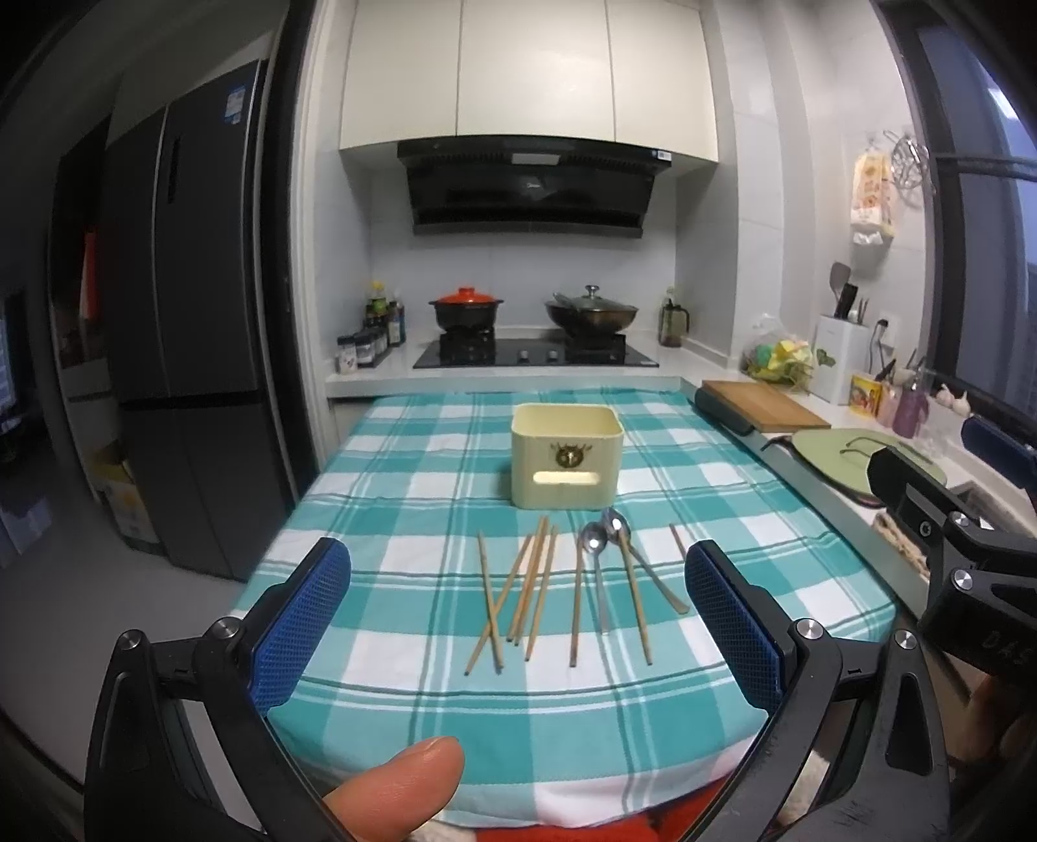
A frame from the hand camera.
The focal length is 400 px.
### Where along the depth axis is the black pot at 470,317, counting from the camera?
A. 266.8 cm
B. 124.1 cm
B.

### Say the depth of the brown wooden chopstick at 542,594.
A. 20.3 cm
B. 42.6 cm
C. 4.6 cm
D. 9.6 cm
B.

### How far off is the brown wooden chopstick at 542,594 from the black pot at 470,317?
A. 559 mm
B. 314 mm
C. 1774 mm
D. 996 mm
D.

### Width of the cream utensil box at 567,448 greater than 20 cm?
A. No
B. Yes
A.

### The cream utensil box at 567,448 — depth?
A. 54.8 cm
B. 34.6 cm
A.

